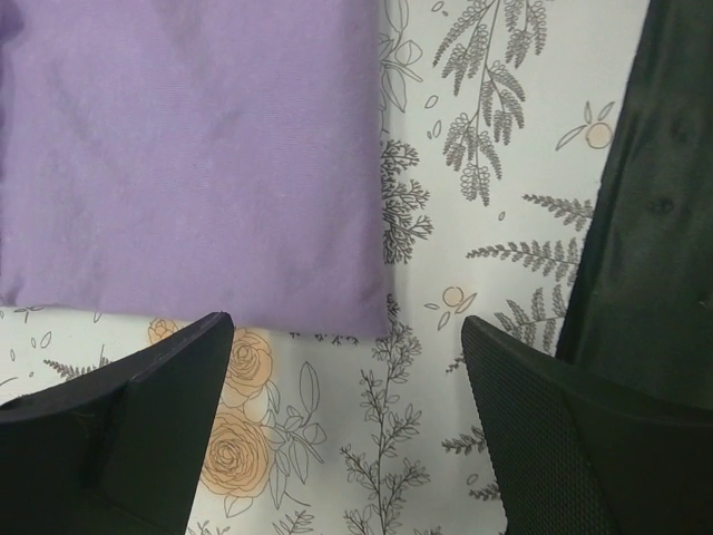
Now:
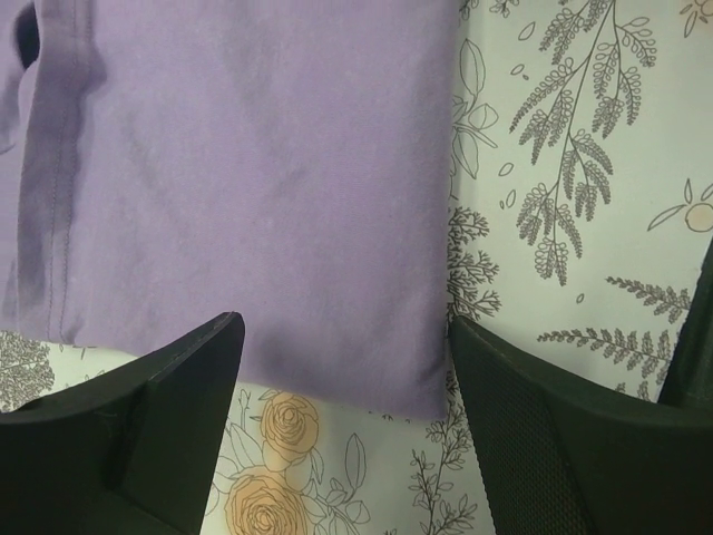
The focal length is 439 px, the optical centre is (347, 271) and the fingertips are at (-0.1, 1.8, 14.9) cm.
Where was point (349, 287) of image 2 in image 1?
[291, 219]
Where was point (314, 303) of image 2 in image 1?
[259, 238]
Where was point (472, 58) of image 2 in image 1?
out of view
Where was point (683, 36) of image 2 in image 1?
out of view
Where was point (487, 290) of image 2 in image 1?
[420, 215]
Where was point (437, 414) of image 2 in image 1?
[379, 329]
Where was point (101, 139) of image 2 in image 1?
[25, 90]
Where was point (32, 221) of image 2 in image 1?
out of view
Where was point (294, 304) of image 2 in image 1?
[240, 241]
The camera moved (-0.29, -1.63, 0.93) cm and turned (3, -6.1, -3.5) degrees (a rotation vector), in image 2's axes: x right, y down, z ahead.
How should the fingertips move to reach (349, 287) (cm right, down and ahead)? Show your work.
In image 1: (291, 219)
Lens distortion: small
Without the rotation = (291, 219) rotated by (-3, 6.1, 3.5) degrees = (341, 241)
Disparity in y = 241 − 287 = -46 px
Pixels from centre = 241 − 271 = -30 px
Depth = (focal length × move down − pixels from centre × move ahead) / disparity = (439 × (-1.63) − (-30) × 0.93) / (-46) = (-715.57 − (-27.9)) / (-46) = -687.67 / (-46) = 14.9 cm
Right of the camera = (x − centre x) × depth / focal length = (349 − 347) × 14.9 / 439 = 0.1 cm
Down from the camera = (y − centre y) × depth / focal length = (287 − 271) × 14.9 / 439 = 0.5 cm
Offset = (right, down, depth) − fingertips = (0.1, 0.5, 14.9) − (-0.1, 1.8, 14.9) = (0.2, -1.3, 0.0) cm
Would the fingertips close on that exact spot? maybe
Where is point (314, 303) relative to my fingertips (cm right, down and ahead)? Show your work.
In image 1: (259, 238)
Lens distortion: small
Without the rotation = (259, 238) rotated by (-3, 6.1, 3.5) degrees = (308, 258)
Disparity in y = 258 − 303 = -45 px
Pixels from centre = 258 − 271 = -13 px
Depth = (focal length × move down − pixels from centre × move ahead) / disparity = (439 × (-1.63) − (-13) × 0.93) / (-45) = (-715.57 − (-12.09)) / (-45) = -703.48 / (-45) = 15.6 cm
Right of the camera = (x − centre x) × depth / focal length = (314 − 347) × 15.6 / 439 = -1.2 cm
Down from the camera = (y − centre y) × depth / focal length = (303 − 271) × 15.6 / 439 = 1.1 cm
Offset = (right, down, depth) − fingertips = (-1.2, 1.1, 15.6) − (-0.1, 1.8, 14.9) = (-1.1, -0.7, 0.7) cm
Would the fingertips close on that exact spot? maybe
